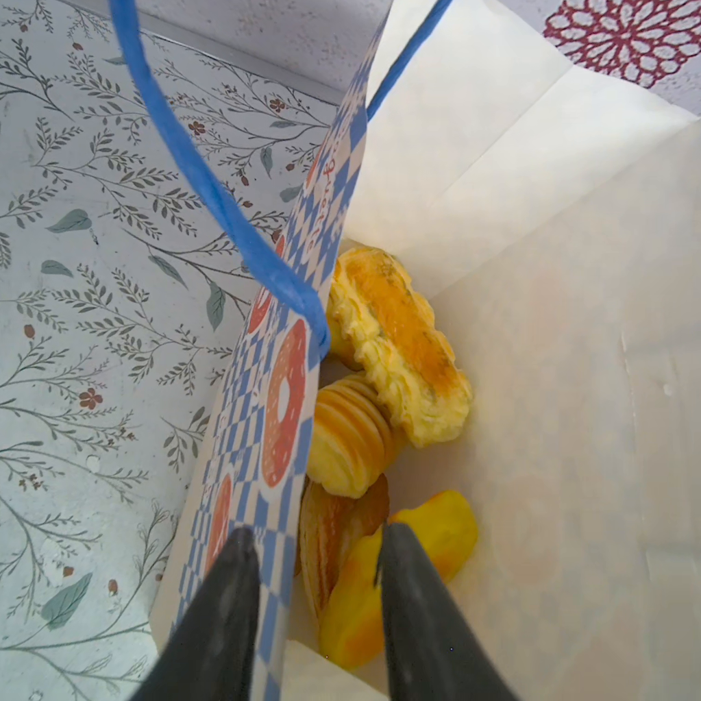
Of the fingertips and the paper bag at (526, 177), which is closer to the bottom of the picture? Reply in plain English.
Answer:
The fingertips are nearer the bottom of the picture than the paper bag at (526, 177).
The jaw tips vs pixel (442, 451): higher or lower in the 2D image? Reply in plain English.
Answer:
In the 2D image, the jaw tips appear lower than pixel (442, 451).
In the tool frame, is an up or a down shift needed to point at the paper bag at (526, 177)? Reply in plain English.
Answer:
To aim directly at the paper bag at (526, 177), the end effector must shift, in its own frame, up.
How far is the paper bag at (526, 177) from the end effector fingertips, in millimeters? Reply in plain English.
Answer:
The Euclidean distance from the gripper fingertips to the paper bag at (526, 177) is 229 millimeters.
